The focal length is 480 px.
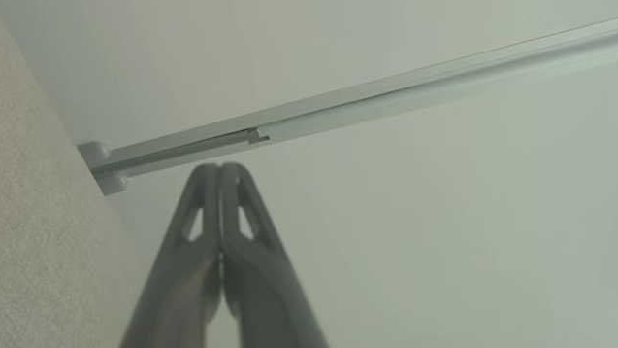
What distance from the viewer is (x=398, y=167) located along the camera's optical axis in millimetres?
873

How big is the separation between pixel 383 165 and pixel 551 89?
11.26 inches

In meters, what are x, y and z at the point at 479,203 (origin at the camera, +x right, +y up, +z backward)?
(0.310, -0.053, -0.943)

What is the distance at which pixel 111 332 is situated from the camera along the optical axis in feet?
1.03

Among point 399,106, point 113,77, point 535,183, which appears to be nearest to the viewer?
point 113,77

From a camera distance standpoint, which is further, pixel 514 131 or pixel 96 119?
pixel 514 131

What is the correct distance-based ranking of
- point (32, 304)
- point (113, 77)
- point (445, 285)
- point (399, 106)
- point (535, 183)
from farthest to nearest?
point (445, 285), point (535, 183), point (399, 106), point (113, 77), point (32, 304)

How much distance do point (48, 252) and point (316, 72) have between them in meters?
0.54

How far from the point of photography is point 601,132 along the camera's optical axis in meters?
0.87

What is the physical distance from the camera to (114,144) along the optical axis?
74.2 centimetres

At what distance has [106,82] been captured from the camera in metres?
0.67

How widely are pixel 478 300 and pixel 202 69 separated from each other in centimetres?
79.1

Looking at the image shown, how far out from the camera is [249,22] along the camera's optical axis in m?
0.66

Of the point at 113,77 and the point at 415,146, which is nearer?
the point at 113,77

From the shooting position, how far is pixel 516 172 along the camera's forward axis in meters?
0.91

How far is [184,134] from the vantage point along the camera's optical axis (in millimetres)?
761

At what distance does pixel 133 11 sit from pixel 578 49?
664 mm

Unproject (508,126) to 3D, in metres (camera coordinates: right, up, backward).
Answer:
(0.328, 0.080, -0.848)

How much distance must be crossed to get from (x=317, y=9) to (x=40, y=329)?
0.56 metres

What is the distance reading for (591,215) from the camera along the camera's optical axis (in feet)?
3.24

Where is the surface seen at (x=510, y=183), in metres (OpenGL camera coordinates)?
(0.357, -0.015, -0.921)

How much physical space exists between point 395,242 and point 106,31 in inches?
26.09

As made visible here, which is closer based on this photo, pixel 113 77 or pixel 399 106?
pixel 113 77
